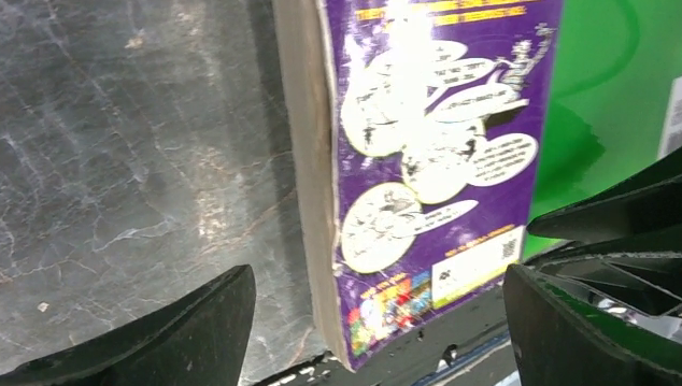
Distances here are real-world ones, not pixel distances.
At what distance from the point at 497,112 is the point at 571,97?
3.48 inches

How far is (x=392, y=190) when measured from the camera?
196mm

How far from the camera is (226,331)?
0.121 meters

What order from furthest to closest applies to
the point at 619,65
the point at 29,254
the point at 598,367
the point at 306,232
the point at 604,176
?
the point at 604,176 → the point at 619,65 → the point at 306,232 → the point at 29,254 → the point at 598,367

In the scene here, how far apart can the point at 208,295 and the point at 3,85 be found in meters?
0.083

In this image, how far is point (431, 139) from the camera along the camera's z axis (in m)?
0.195

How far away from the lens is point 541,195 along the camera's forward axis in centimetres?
28.9

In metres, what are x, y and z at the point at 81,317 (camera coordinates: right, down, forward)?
(-0.092, 0.045, 0.172)

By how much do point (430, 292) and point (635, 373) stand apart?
0.171 m

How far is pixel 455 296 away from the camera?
0.247 m

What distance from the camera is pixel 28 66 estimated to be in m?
0.139

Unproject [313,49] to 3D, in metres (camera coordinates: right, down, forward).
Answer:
(-0.008, -0.046, 0.153)

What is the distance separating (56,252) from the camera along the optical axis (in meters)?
0.160

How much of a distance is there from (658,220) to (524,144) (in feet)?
0.344

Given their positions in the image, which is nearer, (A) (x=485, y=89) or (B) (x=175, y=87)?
(B) (x=175, y=87)

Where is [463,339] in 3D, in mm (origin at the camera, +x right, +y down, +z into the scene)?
(89, 107, 328)

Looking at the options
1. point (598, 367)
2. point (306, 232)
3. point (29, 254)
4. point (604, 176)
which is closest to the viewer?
point (598, 367)

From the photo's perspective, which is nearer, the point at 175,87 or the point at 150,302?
the point at 175,87

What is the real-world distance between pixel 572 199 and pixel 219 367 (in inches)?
10.66

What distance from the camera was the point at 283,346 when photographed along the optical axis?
9.10 inches

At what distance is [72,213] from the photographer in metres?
0.158

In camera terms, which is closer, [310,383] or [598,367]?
[598,367]

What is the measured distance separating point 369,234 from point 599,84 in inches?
7.28
